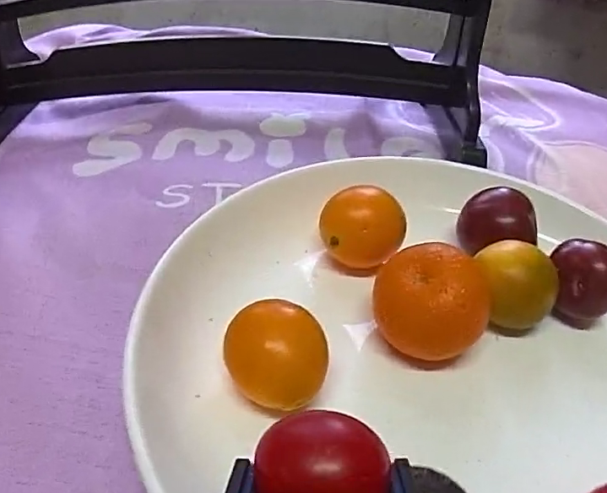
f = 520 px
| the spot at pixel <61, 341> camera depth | 0.198 m |
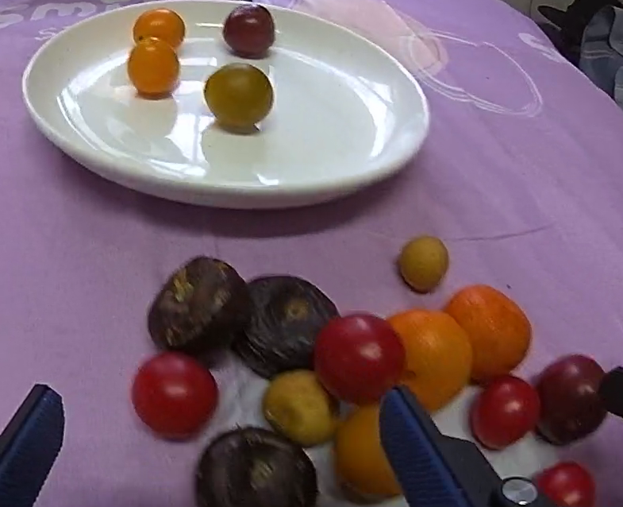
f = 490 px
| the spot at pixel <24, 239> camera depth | 0.203 m |
